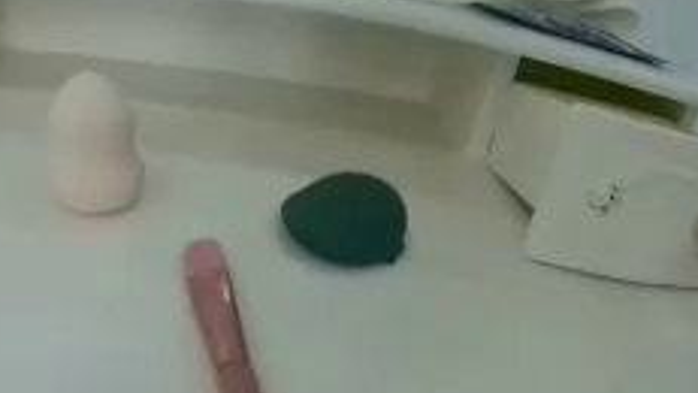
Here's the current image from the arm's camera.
Out of the stick and the sponge, the one further from the camera is the sponge.
The estimated length of the sponge is 59 mm.
